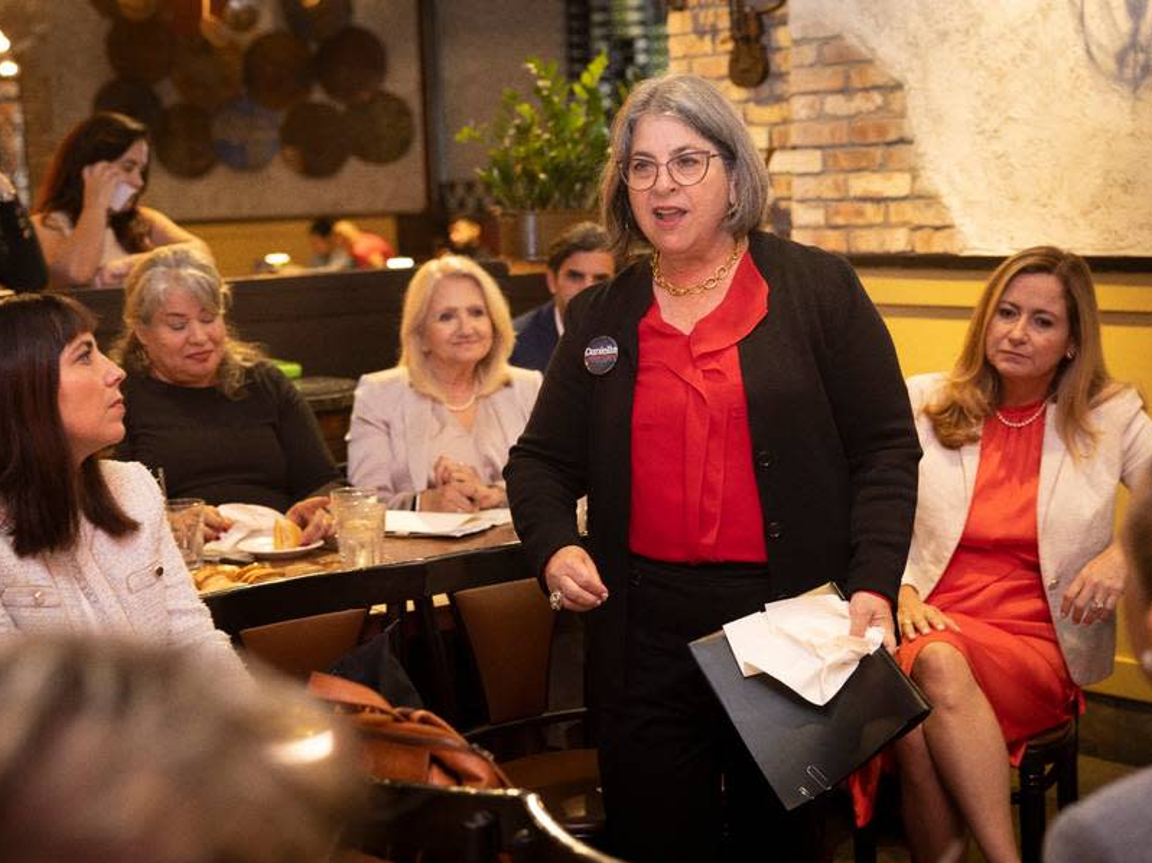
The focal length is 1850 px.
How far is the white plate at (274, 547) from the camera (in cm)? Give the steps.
Opposite edges: (235, 544), (319, 550)
Real span ≈ 17.9 cm
Span in the image = √((319 - 235)² + (550 - 544)²) = 84 px
Depth = focal length · real span / span in the image = 1850 · 17.9 / 84 = 394.2 cm
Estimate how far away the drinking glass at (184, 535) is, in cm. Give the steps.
Opposite edges: (191, 500), (191, 569)
Real span ≈ 14.1 cm
Span in the image = 569 - 500 = 69 px
Depth = focal length · real span / span in the image = 1850 · 14.1 / 69 = 378.0 cm
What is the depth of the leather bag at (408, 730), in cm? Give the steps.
Opposite edges: (313, 692), (500, 769)
Real span ≈ 25.2 cm
Span in the image = √((500 - 313)² + (769 - 692)²) = 202 px
Depth = focal length · real span / span in the image = 1850 · 25.2 / 202 = 230.8 cm
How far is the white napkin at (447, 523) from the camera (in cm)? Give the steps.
Opposite edges: (384, 524), (510, 521)
Real span ≈ 27.9 cm
Span in the image = √((510 - 384)² + (524 - 521)²) = 126 px
Depth = focal length · real span / span in the image = 1850 · 27.9 / 126 = 409.6 cm
